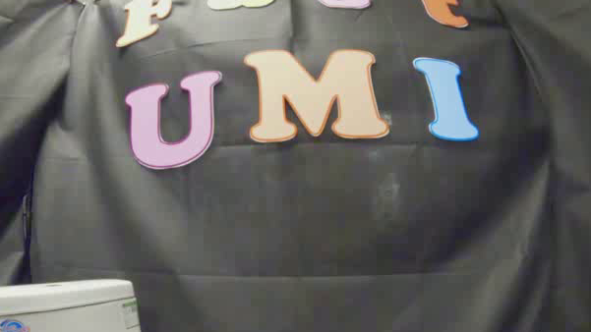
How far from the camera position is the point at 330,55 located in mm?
809

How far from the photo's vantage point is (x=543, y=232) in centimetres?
65.7

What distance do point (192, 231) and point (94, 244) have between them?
302 mm

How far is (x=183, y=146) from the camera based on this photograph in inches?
30.80

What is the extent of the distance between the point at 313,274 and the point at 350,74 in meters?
0.57

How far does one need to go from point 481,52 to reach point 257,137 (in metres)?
0.74

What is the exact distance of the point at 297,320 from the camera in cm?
65.0

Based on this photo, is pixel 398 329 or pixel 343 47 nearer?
pixel 398 329

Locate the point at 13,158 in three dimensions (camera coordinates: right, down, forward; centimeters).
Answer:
(-80.2, -10.1, 67.7)

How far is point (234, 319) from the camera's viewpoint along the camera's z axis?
0.66 metres

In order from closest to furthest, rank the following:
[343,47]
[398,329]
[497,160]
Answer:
[398,329] < [497,160] < [343,47]

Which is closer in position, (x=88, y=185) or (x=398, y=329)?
(x=398, y=329)

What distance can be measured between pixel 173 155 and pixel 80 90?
18.31 inches

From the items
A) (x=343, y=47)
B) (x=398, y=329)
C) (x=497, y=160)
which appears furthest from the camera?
(x=343, y=47)

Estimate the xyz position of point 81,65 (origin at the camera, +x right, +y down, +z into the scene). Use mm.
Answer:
(-686, -452, 868)

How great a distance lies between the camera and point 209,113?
794 millimetres

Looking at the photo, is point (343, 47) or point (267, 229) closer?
point (267, 229)

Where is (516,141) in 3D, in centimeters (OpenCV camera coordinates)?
(59.6, -12.3, 73.4)

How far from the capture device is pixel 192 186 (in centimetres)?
75.5

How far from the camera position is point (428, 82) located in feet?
2.56

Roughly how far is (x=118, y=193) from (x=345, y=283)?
637 millimetres

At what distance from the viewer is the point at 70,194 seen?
76.5 centimetres

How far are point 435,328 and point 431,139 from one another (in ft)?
1.72
